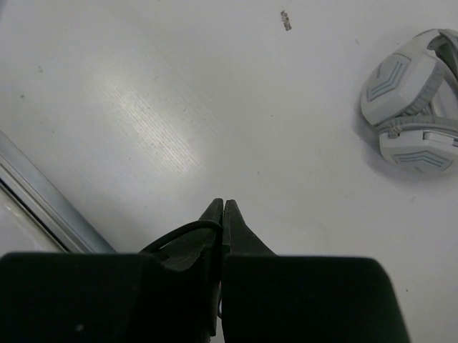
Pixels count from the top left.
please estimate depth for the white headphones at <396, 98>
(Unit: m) ~0.33 meters
